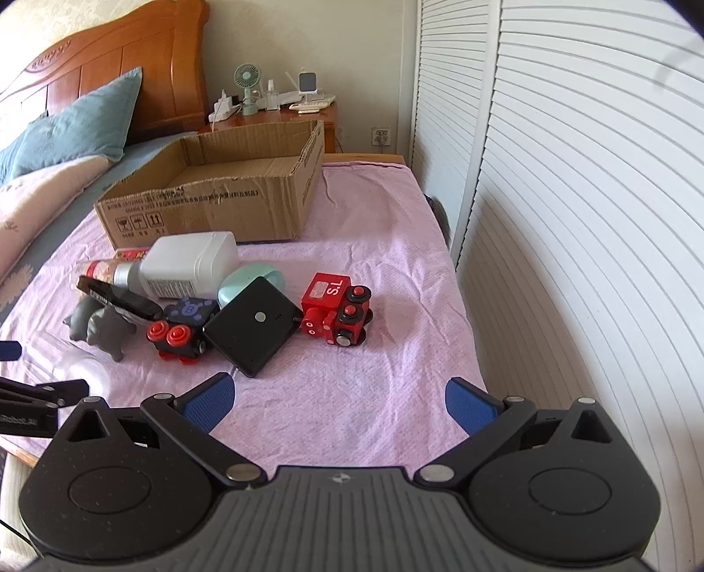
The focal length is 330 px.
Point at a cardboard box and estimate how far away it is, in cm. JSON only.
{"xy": [247, 181], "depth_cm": 28.3}
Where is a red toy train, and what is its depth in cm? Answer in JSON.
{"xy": [335, 306], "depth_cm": 23.4}
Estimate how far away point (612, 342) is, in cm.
26.2
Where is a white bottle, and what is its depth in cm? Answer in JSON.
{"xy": [181, 265], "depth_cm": 25.8}
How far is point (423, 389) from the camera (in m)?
0.209
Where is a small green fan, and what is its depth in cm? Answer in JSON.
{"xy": [247, 74], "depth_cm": 95.2}
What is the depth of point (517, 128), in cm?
42.3
